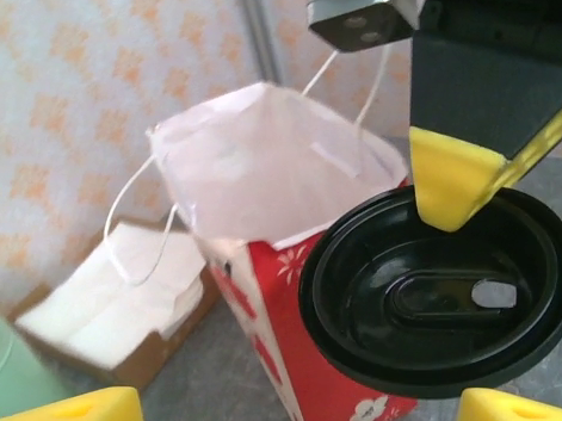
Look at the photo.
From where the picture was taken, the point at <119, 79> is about 70.5 cm away.
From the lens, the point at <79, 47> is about 64.8 cm away.
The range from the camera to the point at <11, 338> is 42.8 cm.
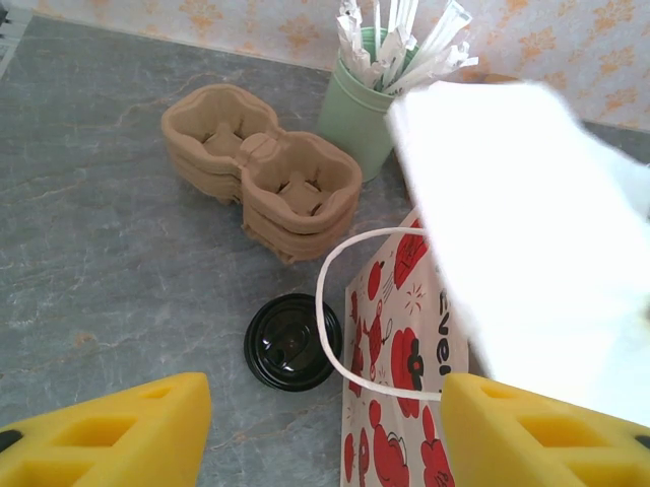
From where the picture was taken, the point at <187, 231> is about 45.8 cm away.
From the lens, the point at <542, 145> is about 17.8 cm away.
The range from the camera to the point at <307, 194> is 42.9 cm.
